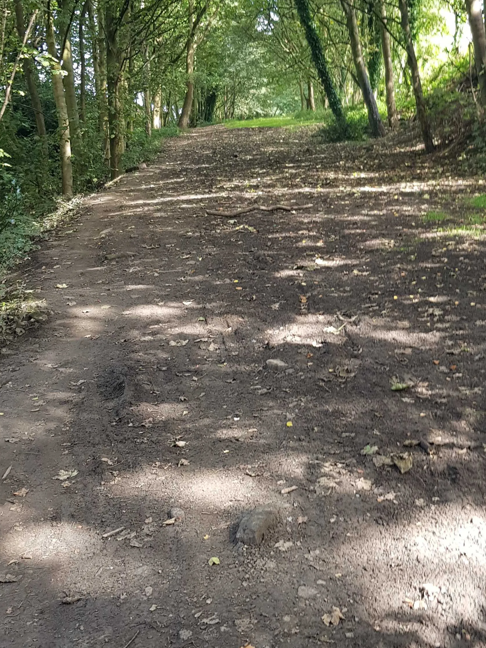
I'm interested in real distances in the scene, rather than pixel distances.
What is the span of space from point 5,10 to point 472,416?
8735 millimetres

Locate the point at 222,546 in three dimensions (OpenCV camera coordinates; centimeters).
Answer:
(-11, 130, 405)

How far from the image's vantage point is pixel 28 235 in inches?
482

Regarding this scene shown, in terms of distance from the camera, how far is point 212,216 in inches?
532

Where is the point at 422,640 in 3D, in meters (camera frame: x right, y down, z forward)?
(0.86, 1.51, 3.21)

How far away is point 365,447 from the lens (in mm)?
4775

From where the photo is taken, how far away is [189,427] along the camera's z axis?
5.41 m

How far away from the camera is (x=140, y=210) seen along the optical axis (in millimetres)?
14946

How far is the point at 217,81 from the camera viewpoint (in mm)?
55228

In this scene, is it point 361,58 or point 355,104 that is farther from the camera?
point 355,104

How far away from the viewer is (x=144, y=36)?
79.1 ft

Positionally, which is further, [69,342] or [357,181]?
[357,181]

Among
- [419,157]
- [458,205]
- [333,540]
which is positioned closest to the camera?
[333,540]

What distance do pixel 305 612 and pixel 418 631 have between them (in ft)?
1.90

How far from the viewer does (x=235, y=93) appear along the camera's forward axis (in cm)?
6771

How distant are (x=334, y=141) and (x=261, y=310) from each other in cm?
1909

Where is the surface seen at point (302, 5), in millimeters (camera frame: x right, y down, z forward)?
(2140, -11549, 23614)

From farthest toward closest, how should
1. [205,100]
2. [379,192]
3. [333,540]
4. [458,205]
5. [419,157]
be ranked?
[205,100], [419,157], [379,192], [458,205], [333,540]

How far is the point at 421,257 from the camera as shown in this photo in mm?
8887

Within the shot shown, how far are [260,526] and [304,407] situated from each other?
154 centimetres

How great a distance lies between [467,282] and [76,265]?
5896 mm

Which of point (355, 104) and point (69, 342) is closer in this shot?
point (69, 342)

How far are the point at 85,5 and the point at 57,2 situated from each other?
16.1ft
